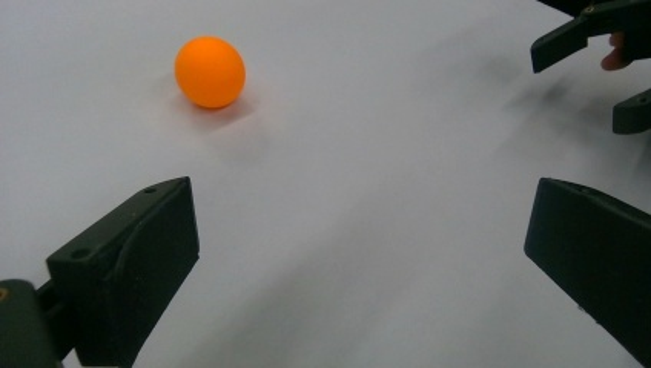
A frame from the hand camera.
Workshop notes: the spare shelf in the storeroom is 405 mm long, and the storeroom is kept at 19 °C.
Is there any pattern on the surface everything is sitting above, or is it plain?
Plain, with only soft shadows
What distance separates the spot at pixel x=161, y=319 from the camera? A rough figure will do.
Approx. 135 millimeters.
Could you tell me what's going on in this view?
A small orange ball rests on a plain, pale surface, with the dark jaws of a gripper reaching in from the lower left and lower right. At the upper right, more dark gripper-like parts come into view, with what looks like a fingertip beside them. Soft shadows fall across the otherwise empty surface.
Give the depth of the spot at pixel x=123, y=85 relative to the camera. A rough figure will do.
Approx. 209 millimeters.
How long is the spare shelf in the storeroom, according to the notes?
The notes say the spare shelf is 405 mm long.
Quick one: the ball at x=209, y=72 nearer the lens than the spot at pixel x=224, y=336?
No.
